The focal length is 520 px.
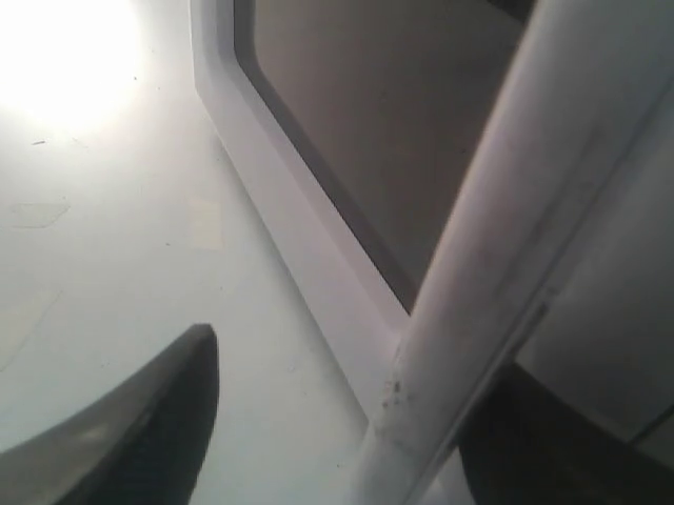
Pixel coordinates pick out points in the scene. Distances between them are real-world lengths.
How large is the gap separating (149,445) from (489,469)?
0.193ft

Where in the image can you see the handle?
[506, 263]

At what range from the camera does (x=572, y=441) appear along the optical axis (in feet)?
0.25

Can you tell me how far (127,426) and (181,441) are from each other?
2.3 centimetres

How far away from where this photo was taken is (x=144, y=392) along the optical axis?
85 mm

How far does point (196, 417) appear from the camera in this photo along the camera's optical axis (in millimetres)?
103

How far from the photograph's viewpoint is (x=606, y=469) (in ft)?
0.22

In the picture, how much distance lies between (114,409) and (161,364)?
0.051 ft

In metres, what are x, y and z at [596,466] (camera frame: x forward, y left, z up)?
(0.069, -0.034, -0.031)

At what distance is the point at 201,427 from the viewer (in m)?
0.11

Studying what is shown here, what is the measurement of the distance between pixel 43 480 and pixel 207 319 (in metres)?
0.19

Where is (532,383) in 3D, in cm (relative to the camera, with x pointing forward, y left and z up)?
(9.3, -3.5, -2.7)

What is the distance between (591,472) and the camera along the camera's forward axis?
67mm

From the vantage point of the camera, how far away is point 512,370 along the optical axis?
0.10 m

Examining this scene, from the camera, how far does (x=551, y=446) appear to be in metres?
0.07
